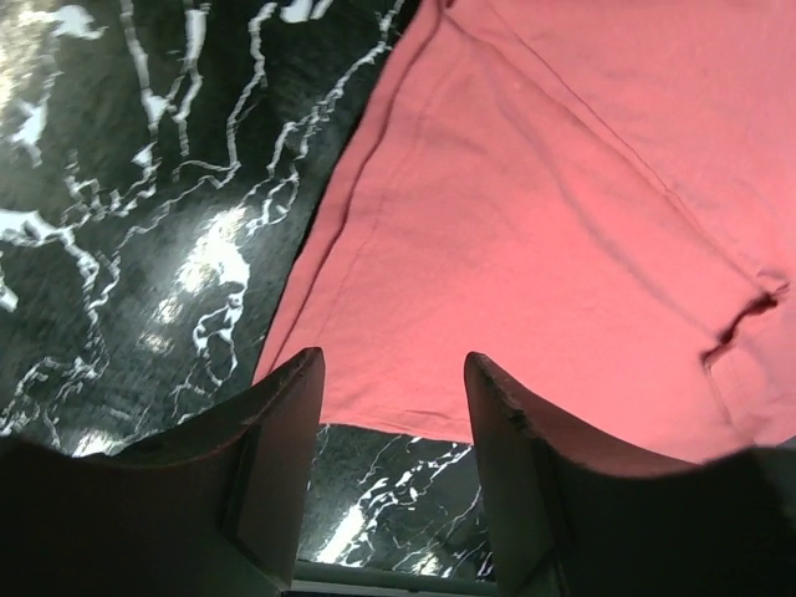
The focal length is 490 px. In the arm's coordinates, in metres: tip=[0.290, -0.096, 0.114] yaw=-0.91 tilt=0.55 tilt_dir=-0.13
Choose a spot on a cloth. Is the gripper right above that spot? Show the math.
Cloth: at (560, 199)
Going straight down, the gripper lands at: (310, 249)
Gap right in the image ~ 0.144 m
Gap up in the image ~ 0.011 m
Image right, in the arm's axes = (cos(yaw), sin(yaw)) = (cos(-0.91), sin(-0.91)) = (0.614, -0.790)
Image up, in the arm's axes = (-sin(yaw), cos(yaw)) = (0.790, 0.614)
Move = gap right * image right + gap up * image up = 0.144 * (0.614, -0.790) + 0.011 * (0.790, 0.614) = (0.097, -0.107) m
Goal = tip + move = (0.290, -0.096) + (0.097, -0.107) = (0.387, -0.203) m
Distance to move = sqrt(0.097**2 + (-0.107)**2) = 0.144 m
Lined up (within 0.02 m)? 0.144 >= 0.02, so no
